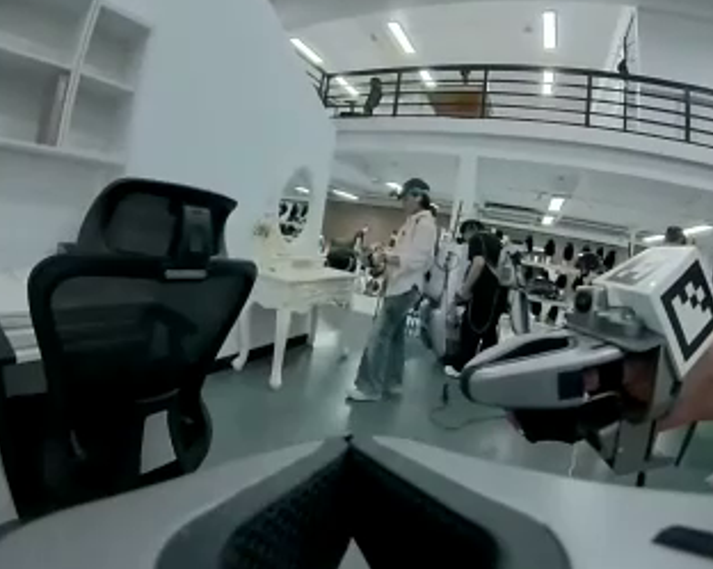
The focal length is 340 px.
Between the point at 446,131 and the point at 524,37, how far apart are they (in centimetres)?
363.0

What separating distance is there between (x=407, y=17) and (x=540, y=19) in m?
2.61

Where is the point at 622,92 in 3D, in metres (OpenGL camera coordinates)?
(3.520, 2.442, -3.487)

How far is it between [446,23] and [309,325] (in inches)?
260.74

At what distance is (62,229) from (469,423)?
8.697 feet

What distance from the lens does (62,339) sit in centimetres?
50.1

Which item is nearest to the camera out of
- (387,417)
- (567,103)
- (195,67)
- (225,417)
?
(195,67)

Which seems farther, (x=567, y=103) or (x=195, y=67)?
(x=567, y=103)

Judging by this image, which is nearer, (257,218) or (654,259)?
(654,259)

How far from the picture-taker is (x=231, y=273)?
761 mm

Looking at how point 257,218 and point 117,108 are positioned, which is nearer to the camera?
point 117,108

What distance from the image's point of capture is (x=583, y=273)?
3985 mm

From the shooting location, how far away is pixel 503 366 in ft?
0.76

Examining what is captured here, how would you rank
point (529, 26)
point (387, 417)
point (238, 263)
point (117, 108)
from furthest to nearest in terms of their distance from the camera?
1. point (529, 26)
2. point (387, 417)
3. point (117, 108)
4. point (238, 263)

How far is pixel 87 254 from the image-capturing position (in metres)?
0.49

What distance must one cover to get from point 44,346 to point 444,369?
10.698 feet

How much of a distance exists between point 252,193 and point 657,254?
2.34 meters

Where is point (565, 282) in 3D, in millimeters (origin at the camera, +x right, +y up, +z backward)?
(2834, 2, -4304)

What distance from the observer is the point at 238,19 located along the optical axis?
1.69 metres

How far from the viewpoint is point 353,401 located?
7.951ft

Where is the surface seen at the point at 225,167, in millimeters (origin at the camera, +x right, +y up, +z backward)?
(-812, 718, -1967)

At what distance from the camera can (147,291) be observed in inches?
23.26

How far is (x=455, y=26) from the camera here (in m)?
5.82
